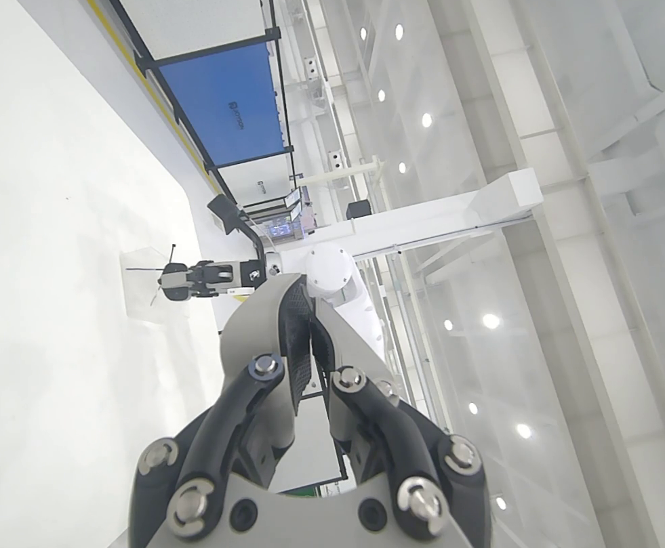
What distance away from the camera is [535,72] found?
101.95 inches

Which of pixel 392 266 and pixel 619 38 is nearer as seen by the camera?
pixel 619 38

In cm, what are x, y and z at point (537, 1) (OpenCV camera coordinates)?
(152.0, -206.4, 250.4)

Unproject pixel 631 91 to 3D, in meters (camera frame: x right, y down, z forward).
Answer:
(1.827, -1.131, 2.112)

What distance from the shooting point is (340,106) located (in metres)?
4.58

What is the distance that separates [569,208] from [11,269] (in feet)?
9.81

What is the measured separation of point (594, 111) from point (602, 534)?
3375mm

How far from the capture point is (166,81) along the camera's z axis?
163.9 centimetres

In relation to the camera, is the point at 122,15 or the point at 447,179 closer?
the point at 122,15

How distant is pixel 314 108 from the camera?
14.246ft

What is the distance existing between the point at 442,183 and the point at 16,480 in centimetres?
380.7

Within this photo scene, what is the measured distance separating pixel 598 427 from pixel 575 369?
1.521 ft

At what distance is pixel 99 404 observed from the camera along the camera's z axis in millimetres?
303

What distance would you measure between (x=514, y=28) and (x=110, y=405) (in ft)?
11.72

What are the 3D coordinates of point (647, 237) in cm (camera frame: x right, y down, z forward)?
(199.5, -23.3, 218.5)

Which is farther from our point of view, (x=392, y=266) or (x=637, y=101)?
(x=392, y=266)

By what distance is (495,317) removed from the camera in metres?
3.40

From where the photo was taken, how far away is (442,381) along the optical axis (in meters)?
4.52

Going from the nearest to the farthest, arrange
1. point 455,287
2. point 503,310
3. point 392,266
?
point 503,310 < point 455,287 < point 392,266

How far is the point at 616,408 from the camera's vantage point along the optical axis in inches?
90.47

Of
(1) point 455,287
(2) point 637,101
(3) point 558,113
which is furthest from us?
(1) point 455,287

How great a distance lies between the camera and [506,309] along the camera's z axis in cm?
326.0

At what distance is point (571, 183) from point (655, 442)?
6.168 feet
